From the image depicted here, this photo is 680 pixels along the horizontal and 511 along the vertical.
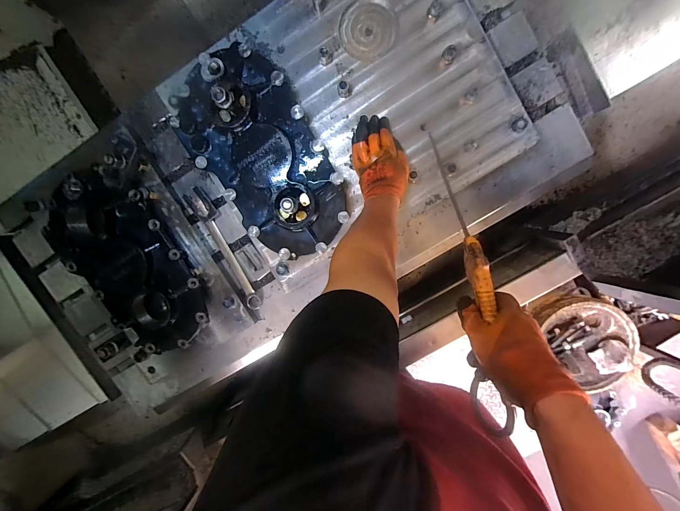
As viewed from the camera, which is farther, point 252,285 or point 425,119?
point 252,285

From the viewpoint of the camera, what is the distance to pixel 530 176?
0.63 m

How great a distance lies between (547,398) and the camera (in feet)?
0.93

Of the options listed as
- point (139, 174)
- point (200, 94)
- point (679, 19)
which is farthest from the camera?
point (679, 19)

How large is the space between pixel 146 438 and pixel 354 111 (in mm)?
1182

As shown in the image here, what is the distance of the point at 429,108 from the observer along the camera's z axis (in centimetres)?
60.0

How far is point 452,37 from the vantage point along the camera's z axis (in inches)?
23.27

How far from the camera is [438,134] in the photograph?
1.997 feet

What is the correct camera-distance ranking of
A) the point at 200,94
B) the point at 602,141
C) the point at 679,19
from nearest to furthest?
the point at 200,94 < the point at 679,19 < the point at 602,141

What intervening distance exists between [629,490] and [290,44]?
76.9cm

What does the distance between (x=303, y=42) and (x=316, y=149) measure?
21.7 cm

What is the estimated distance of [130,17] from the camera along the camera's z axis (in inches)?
35.63

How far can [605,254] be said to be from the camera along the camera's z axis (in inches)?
26.42

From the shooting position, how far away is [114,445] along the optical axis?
1.00 metres

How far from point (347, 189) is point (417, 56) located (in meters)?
0.29

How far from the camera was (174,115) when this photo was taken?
1.947 feet

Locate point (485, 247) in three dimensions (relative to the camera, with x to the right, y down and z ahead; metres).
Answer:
(0.455, -0.024, 0.953)

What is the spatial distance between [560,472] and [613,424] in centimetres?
152.6

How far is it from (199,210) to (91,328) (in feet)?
1.51

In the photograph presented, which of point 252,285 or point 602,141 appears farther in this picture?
point 602,141

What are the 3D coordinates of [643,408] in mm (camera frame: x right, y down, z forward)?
(1746, 878, 1750)

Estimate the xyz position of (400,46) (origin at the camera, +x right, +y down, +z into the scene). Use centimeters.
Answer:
(12.0, -41.4, 60.3)

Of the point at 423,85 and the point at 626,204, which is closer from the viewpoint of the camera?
the point at 423,85
